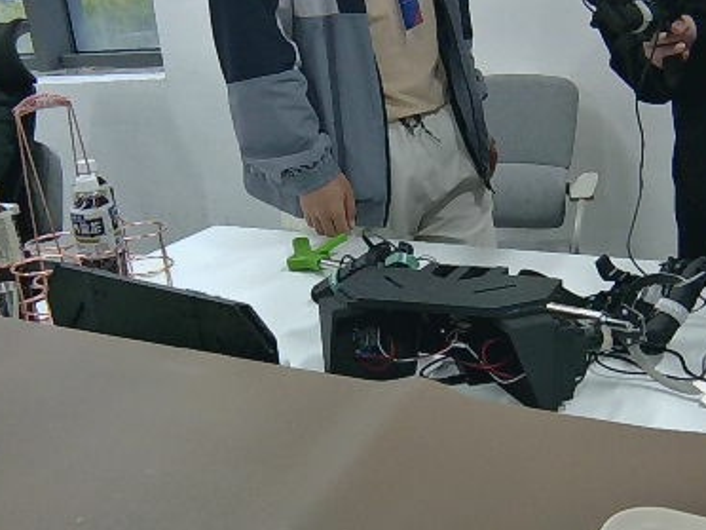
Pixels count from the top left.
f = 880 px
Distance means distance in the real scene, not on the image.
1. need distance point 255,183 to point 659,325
88.4 cm
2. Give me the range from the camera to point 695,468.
About 62.0 cm from the camera.
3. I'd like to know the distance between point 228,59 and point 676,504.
It's about 118.7 cm.
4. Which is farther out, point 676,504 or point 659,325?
Farther: point 659,325
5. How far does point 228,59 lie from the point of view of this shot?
Its depth is about 156.0 cm.
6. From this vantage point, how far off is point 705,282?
101.3 cm, roughly.
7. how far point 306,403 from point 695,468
Roughly 33.7 cm.
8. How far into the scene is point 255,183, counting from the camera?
Looks like 165.8 cm.
